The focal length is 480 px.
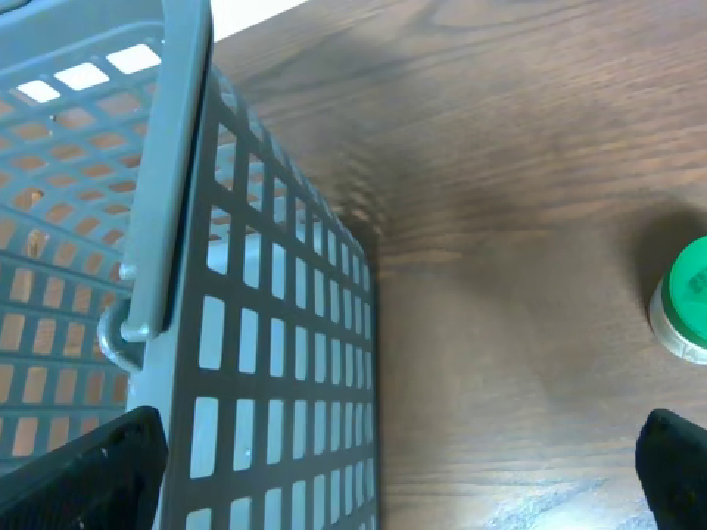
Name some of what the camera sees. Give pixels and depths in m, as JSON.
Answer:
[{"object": "grey basket", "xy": [61, 265], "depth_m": 0.402}]

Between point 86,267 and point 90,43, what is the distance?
233 mm

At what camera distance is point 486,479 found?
1.104 ft

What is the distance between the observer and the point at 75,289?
1.356 ft

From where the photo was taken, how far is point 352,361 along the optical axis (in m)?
0.312

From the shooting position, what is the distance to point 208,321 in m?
0.181

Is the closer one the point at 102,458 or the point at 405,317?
the point at 102,458

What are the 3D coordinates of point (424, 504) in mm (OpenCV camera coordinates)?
(53, 178, 350)

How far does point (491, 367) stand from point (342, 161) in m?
0.240

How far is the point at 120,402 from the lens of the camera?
1.423ft

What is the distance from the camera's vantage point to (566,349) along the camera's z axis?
1.107 feet

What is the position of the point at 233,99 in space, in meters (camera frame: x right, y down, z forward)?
(-0.052, -0.072, 0.214)

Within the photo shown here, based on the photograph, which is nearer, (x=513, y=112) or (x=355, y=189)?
(x=513, y=112)

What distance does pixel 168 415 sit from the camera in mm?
134

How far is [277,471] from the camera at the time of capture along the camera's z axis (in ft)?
0.678

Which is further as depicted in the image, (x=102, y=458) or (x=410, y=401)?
(x=410, y=401)

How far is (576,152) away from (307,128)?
265 mm

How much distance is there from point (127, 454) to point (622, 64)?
44.2 centimetres
